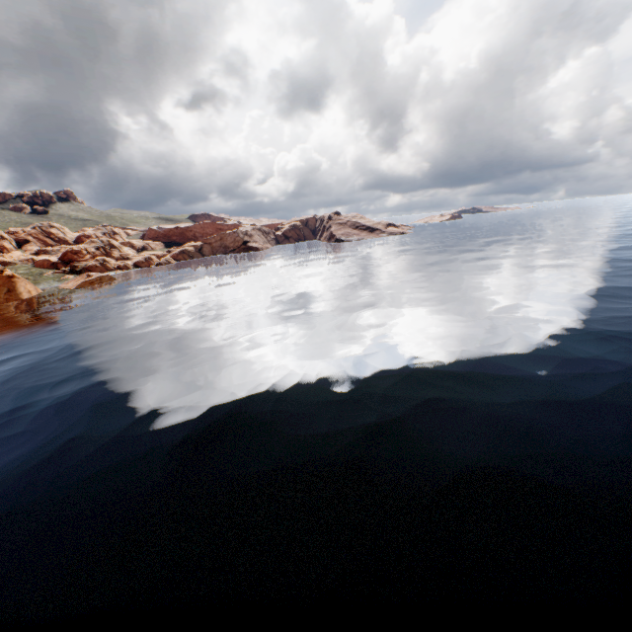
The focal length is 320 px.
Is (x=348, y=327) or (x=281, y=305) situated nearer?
(x=348, y=327)

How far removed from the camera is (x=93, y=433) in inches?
588

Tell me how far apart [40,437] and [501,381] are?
2232 cm

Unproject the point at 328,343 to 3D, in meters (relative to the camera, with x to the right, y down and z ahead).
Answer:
(0.88, 1.94, 22.56)

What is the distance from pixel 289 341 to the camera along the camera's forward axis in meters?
23.7

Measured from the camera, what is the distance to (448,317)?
2517 cm

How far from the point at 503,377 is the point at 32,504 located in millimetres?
20295

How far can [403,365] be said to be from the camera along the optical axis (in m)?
18.0

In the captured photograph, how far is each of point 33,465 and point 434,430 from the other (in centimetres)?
1661

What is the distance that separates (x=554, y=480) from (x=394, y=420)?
18.2 feet

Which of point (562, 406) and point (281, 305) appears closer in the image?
point (562, 406)

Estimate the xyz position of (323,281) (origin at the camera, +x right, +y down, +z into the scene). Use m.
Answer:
(1.04, -4.78, 44.38)

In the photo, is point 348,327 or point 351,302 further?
point 351,302

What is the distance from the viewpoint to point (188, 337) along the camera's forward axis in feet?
89.0

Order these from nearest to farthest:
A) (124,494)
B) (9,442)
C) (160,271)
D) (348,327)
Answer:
(124,494), (9,442), (348,327), (160,271)

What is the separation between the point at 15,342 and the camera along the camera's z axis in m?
31.2

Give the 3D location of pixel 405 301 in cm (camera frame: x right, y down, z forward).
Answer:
(868, -139, 3069)

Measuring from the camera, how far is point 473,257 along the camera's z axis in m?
51.4

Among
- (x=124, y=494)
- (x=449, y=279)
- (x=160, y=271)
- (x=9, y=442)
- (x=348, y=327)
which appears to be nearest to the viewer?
(x=124, y=494)

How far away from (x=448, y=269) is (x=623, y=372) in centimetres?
3037

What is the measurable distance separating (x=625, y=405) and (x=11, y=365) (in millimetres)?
38456

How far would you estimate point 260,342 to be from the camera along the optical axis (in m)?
24.2

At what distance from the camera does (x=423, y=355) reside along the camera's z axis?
62.7 ft
